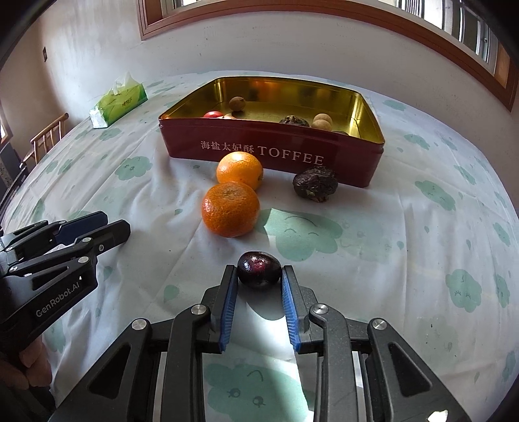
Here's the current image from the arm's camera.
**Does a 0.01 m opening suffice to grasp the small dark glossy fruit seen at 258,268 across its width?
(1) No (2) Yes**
(1) No

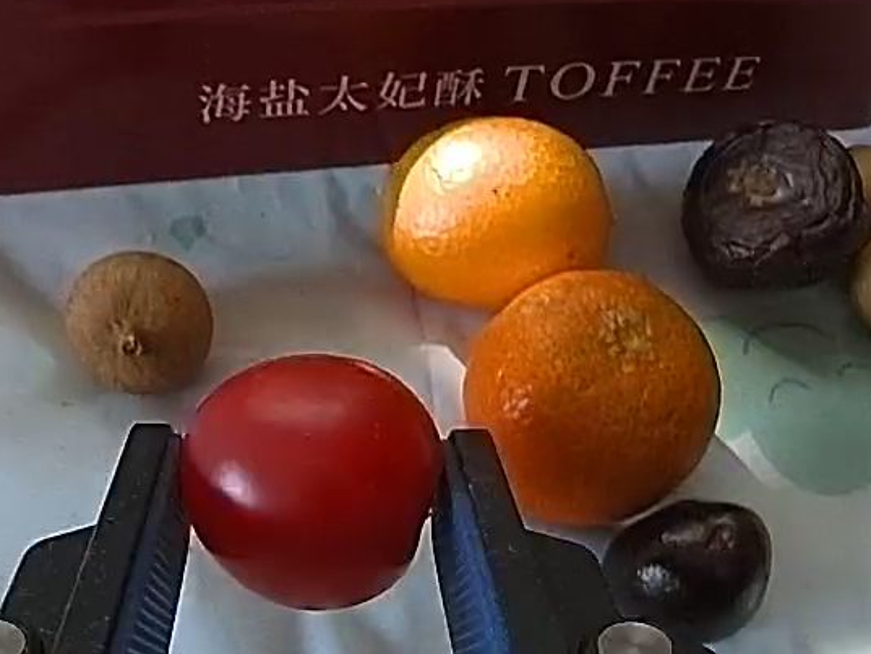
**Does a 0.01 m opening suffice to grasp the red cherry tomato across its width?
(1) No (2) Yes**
(1) No

